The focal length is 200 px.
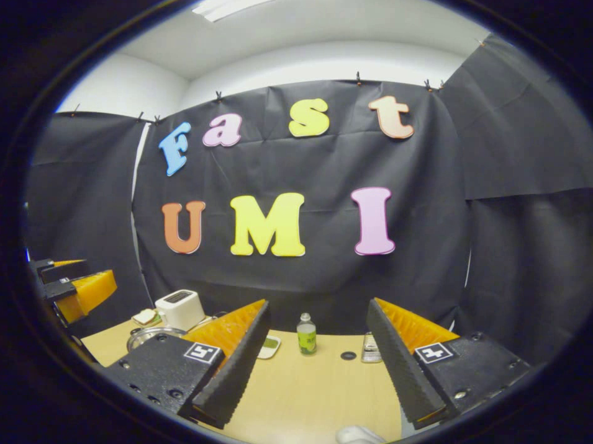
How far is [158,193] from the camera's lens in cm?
92.6

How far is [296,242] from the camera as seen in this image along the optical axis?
0.830 metres

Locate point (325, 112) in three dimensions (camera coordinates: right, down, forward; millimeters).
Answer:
(125, -617, 841)

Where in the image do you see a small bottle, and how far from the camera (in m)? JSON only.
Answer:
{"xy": [307, 334], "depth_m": 0.518}

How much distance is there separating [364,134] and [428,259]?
0.687 m

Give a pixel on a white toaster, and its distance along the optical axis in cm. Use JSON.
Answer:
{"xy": [180, 309], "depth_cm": 63.4}

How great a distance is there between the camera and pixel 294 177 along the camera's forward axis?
2.802 feet

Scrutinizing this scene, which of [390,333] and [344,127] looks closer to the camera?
[390,333]

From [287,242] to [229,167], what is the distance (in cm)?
49.9

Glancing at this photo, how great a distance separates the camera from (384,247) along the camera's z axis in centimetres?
74.4

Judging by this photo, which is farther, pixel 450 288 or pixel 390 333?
pixel 450 288

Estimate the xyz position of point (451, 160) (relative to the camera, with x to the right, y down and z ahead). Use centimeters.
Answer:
(71.4, -33.7, 68.0)

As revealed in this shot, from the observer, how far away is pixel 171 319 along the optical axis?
0.576 meters

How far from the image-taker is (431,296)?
67.7 centimetres

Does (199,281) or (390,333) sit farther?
(199,281)

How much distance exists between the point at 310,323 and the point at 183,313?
0.536 meters

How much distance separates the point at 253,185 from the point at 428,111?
38.64 inches

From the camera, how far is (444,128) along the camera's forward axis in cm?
68.4

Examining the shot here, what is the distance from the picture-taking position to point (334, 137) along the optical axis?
82.0 cm
